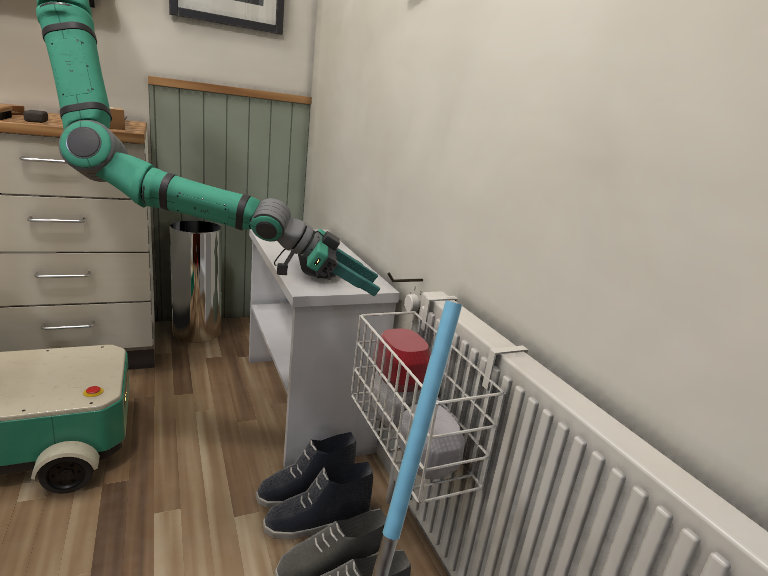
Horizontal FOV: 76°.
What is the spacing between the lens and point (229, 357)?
201.0cm

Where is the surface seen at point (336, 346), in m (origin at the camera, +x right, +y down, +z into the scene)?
(-0.131, 0.161, 1.362)

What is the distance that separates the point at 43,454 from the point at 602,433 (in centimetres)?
129.2

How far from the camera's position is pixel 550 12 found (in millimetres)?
836

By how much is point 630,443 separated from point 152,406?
1.496 metres

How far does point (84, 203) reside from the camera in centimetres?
153.4

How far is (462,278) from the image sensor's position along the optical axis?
3.629 feet

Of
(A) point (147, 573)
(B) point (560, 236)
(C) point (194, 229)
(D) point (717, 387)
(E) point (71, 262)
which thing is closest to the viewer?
(D) point (717, 387)

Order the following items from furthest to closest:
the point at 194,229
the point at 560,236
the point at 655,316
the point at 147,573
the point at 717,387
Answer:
1. the point at 194,229
2. the point at 147,573
3. the point at 560,236
4. the point at 655,316
5. the point at 717,387

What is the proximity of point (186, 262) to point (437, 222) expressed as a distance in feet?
3.919

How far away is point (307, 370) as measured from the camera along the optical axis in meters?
1.353

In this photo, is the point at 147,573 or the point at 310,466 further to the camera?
the point at 310,466

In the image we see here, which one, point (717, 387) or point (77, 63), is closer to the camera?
point (717, 387)

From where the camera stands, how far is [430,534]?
109.9 centimetres

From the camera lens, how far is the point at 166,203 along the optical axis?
1.029 metres

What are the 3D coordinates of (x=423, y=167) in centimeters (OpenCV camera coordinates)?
(10.0, -30.6, 125.4)

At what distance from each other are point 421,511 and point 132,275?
3.977ft

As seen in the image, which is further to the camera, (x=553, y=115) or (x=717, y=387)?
(x=553, y=115)

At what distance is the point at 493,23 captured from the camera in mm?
978

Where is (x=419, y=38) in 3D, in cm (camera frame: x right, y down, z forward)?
(9.0, -63.2, 125.2)

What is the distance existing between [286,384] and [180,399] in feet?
1.744

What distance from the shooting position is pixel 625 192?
2.337 feet

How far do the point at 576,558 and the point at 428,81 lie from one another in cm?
104.4
